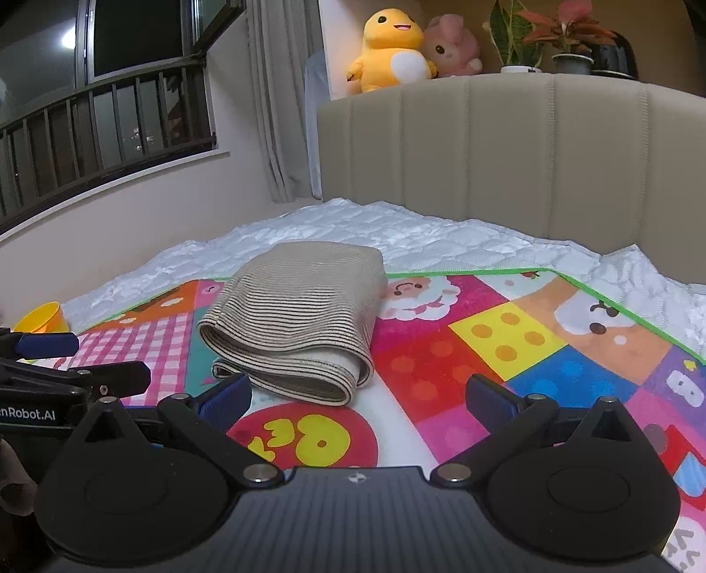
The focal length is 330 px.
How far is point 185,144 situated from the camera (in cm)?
139.1

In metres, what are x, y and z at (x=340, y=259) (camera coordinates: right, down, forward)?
(-0.019, -0.043, 0.365)

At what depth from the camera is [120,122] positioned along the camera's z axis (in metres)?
1.165

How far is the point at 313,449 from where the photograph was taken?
22.7 centimetres

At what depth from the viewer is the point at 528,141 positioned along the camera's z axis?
0.506 meters

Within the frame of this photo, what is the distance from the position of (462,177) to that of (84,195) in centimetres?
159.2

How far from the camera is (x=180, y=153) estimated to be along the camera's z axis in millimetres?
1403

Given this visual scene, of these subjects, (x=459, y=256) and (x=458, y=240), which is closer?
(x=459, y=256)

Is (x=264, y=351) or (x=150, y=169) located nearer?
(x=264, y=351)

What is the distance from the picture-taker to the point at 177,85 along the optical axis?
1.265m

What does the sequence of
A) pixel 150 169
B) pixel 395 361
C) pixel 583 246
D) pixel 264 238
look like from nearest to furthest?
pixel 395 361 < pixel 583 246 < pixel 264 238 < pixel 150 169

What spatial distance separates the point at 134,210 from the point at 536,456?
174.8cm

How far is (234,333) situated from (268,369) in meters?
0.043

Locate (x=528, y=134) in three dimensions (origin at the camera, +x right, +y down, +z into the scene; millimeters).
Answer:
(319, -307, 501)

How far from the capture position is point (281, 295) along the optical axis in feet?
1.022

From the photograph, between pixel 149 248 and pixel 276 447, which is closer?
pixel 276 447

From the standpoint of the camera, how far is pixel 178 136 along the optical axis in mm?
1383

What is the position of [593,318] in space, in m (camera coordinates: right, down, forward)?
(0.274, 0.023, 0.312)

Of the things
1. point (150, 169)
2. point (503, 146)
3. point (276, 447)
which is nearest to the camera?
point (276, 447)

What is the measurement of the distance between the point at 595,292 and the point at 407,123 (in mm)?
568

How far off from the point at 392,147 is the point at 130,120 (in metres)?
1.429

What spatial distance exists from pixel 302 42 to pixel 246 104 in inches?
18.88

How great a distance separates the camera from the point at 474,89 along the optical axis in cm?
54.4
